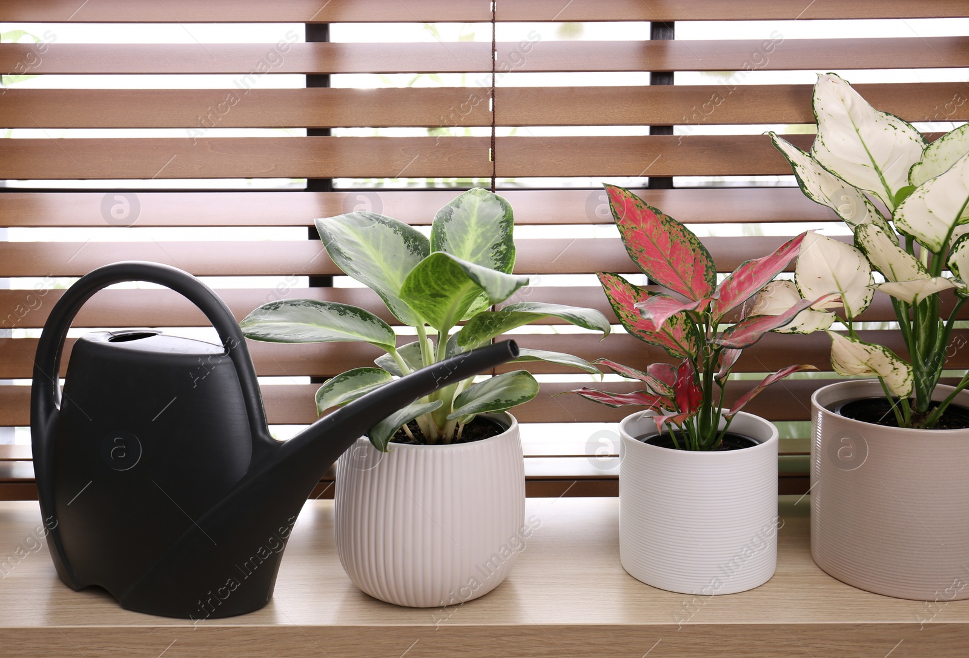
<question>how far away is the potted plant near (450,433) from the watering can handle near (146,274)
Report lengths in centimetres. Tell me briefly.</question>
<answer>Roughly 26.9 cm.</answer>
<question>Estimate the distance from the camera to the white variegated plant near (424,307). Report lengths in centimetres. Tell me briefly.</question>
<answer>About 75.1 cm from the camera.</answer>
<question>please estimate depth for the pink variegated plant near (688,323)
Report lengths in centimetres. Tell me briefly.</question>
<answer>78.4 cm from the camera.</answer>
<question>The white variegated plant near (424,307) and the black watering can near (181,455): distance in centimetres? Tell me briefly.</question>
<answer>I get 21.4 cm.</answer>
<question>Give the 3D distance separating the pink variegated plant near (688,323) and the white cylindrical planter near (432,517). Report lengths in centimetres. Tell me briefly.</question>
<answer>They're about 25.4 cm apart.</answer>
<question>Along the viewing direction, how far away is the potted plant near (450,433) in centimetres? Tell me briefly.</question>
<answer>Depth: 79.2 cm.</answer>
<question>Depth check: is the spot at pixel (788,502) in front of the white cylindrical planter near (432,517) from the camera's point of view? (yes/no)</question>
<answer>No</answer>
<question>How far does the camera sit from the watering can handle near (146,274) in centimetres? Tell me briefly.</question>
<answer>The depth is 75.8 cm.</answer>
